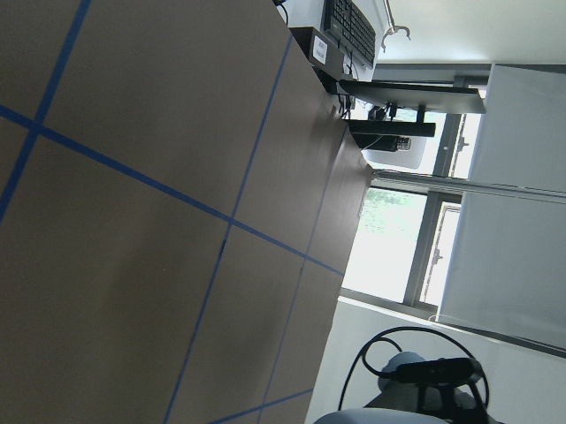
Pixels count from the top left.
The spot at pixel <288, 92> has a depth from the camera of 84.6cm.
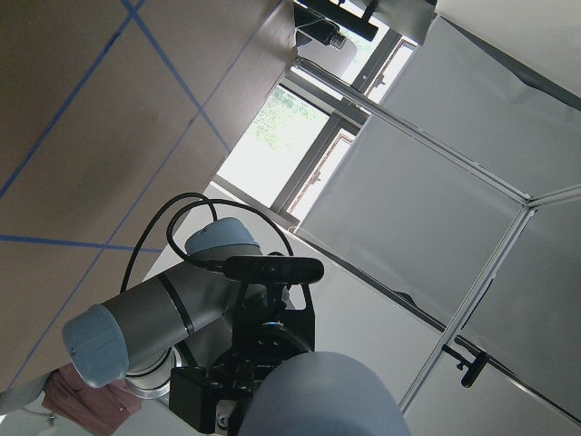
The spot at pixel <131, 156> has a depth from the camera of 84.4cm.
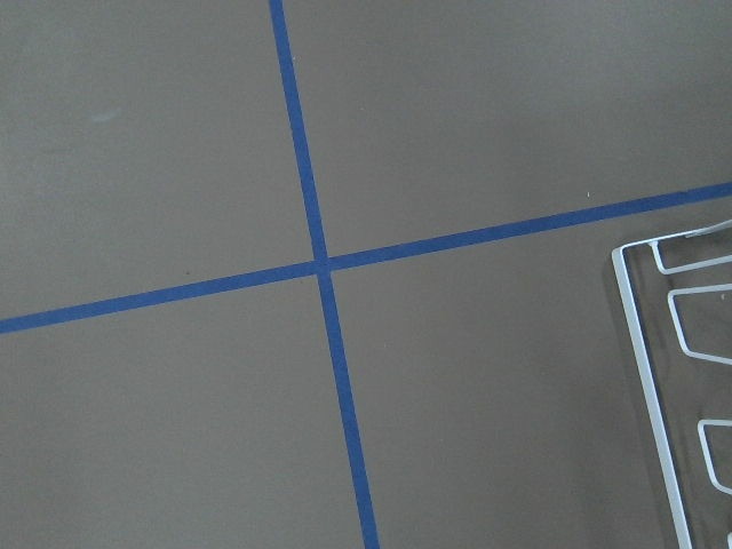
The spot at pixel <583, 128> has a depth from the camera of 39.5cm.
